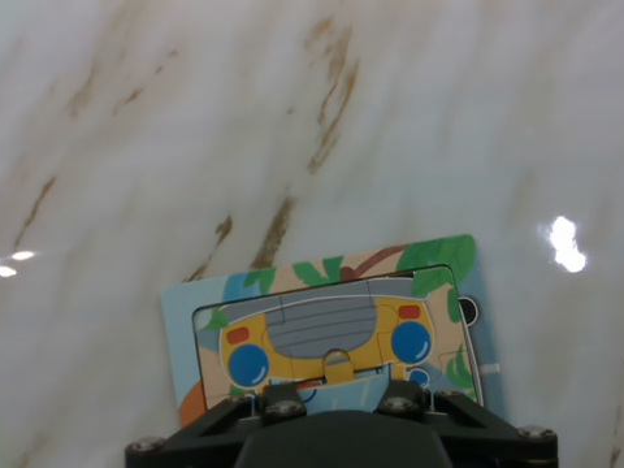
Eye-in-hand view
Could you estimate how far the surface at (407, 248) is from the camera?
Roughly 271 millimeters.
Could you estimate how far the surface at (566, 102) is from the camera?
Roughly 274 millimeters.
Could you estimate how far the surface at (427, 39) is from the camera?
Roughly 279 millimeters.
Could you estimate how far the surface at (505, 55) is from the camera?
Roughly 277 millimeters.
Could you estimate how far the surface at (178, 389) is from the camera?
Roughly 271 millimeters.
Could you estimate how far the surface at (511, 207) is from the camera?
Roughly 272 millimeters.
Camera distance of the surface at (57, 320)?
The depth is 279 millimeters.
